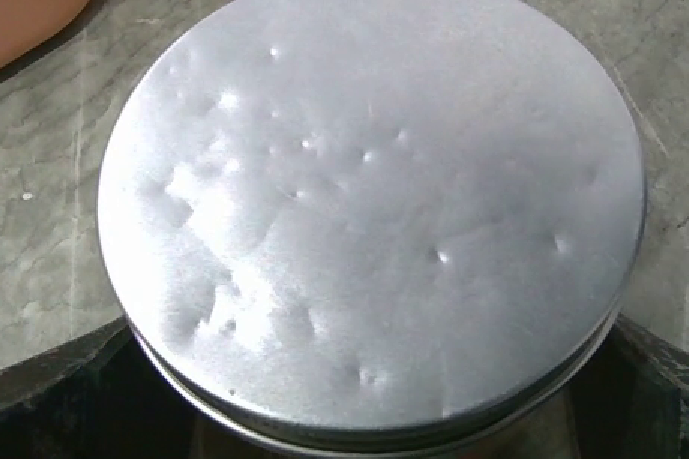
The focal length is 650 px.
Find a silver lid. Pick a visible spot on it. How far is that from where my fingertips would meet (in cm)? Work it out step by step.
Where the fingertips would meet: pixel (390, 296), depth ≈ 14.9 cm
Silver lid: pixel (373, 197), depth ≈ 9.3 cm
Ahead = object depth − fingertip depth = 9.3 − 14.9 = -5.6 cm
Right of the fingertips ≈ 0.0 cm
Down from the fingertips ≈ -2.1 cm
Distance = √(ahead² + right² + down²) = √((-5.6)² + 0.0² + (-2.1)²) = 6.0 cm
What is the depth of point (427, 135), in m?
0.098
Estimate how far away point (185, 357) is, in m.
0.082
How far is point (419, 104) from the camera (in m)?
0.101
